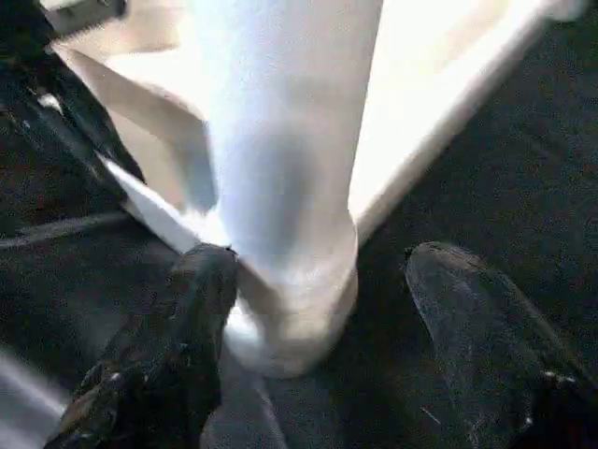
- Check whether the distance from the camera to the spot at pixel column 152, row 160 exceeds 0.41 m. True or false?
- False
- How far back from the lens is the spot at pixel column 132, row 338 (m)?
- 0.065 m
- Say which is nearer to the lens: the spot at pixel column 143, row 113 or the spot at pixel column 382, row 234.
- The spot at pixel column 382, row 234
